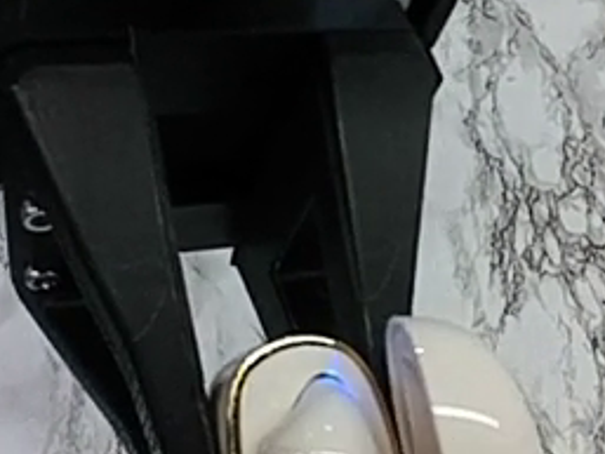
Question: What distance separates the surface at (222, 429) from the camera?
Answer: 105 millimetres.

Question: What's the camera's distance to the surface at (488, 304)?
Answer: 473 millimetres.

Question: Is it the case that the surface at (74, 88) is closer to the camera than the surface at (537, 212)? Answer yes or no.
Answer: Yes.

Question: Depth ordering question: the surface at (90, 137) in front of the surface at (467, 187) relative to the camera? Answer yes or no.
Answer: Yes.

